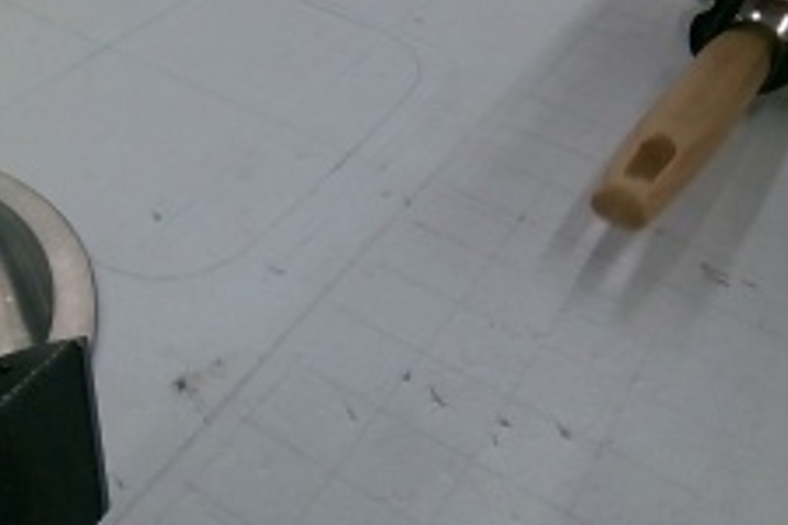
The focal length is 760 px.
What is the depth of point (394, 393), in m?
0.18
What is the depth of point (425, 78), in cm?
27.1
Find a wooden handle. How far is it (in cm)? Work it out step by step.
Position in the image: (691, 120)
Opposite edges: (659, 103), (717, 149)
Apparent size = √((717 - 659)² + (149 - 103)²) = 74 px
Actual size ≈ 2.3 cm
Depth = focal length × actual size / apparent size = 760 × 2.3 / 74 = 23.6 cm
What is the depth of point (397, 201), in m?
0.23
